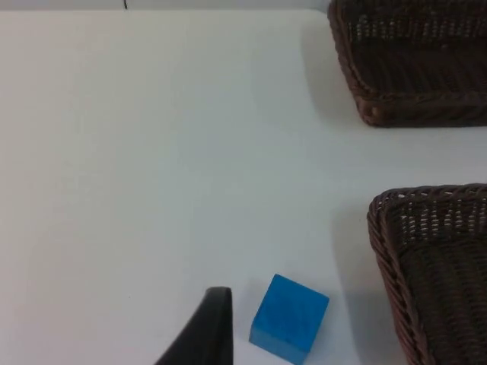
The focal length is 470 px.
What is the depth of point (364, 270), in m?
0.448
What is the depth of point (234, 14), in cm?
67.2
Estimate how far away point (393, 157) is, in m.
0.530
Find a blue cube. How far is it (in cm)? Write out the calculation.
Position in the image: (290, 318)
Edges: (259, 307), (317, 333)
Apparent span = √((317 - 259)² + (333 - 307)²) = 64 px
True span ≈ 4.8 cm
Depth = focal length · true span / apparent span = 470 · 4.8 / 64 = 35.2 cm
